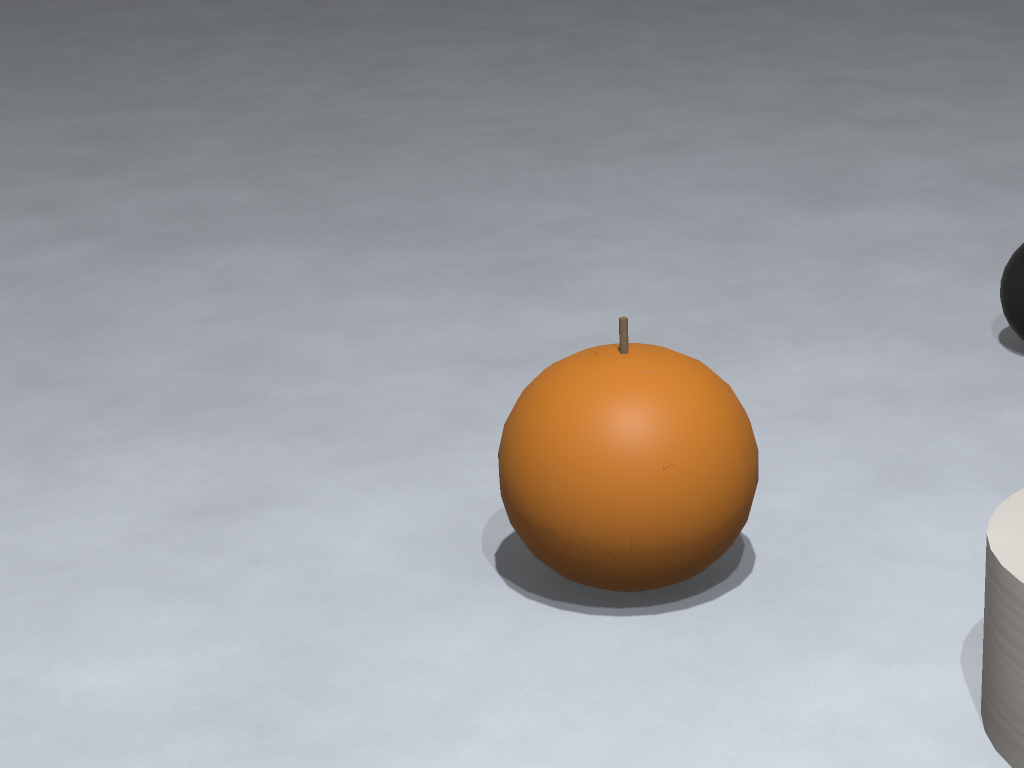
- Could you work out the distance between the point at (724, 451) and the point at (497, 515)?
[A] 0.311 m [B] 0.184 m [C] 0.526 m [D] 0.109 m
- D
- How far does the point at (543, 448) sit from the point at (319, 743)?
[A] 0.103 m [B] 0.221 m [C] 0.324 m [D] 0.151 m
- A
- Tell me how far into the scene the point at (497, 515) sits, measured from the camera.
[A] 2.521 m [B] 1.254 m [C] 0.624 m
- C
